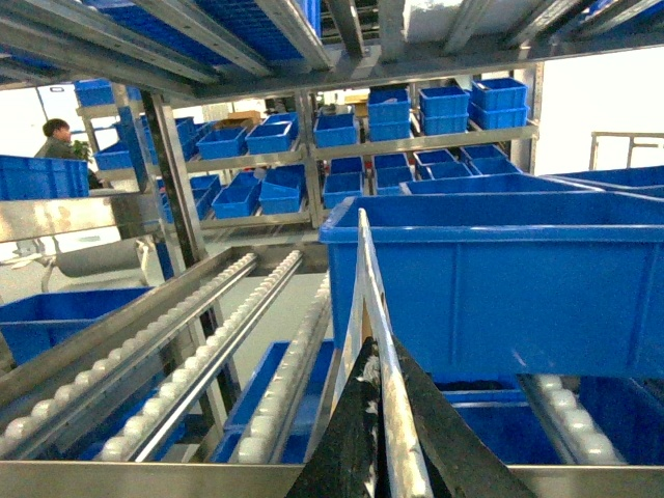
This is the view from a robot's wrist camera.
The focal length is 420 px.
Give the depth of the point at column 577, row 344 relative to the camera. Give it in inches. 18.3
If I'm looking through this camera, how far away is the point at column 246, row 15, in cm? 68.9
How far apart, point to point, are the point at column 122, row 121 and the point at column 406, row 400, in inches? 45.6
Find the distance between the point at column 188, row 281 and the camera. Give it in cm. 102.0
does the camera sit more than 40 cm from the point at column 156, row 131 Yes.
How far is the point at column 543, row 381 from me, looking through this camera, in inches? 19.1
